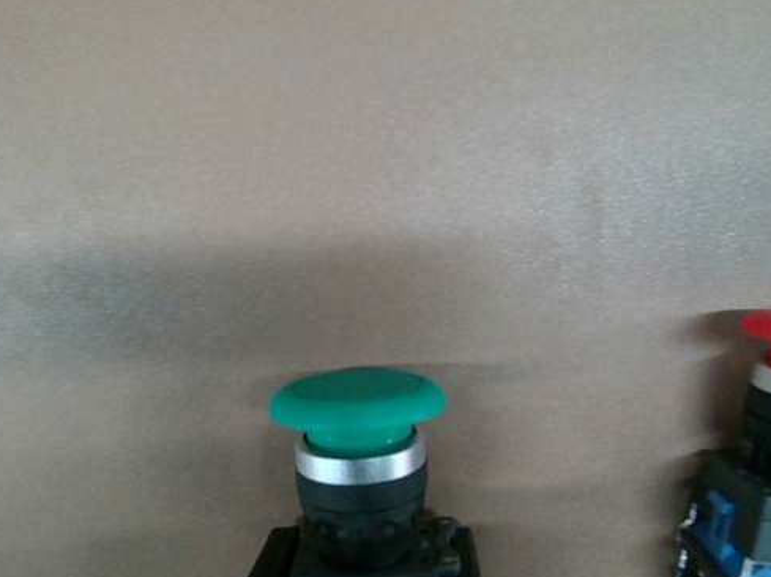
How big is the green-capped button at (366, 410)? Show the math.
True size ≈ 3.6 cm
Endpoints: (279, 423), (445, 400)
Size in the image = √((445 - 279)² + (423 - 400)²) = 168 px
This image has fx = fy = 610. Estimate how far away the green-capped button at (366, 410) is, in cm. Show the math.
Depth = focal length × true size / size in the image = 610 × 3.6 / 168 = 13.1 cm
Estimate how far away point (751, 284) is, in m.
0.151
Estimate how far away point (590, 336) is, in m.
0.153
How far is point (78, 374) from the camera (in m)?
0.154
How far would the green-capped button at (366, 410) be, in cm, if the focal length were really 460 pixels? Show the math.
Depth = focal length × true size / size in the image = 460 × 3.6 / 168 = 9.9 cm
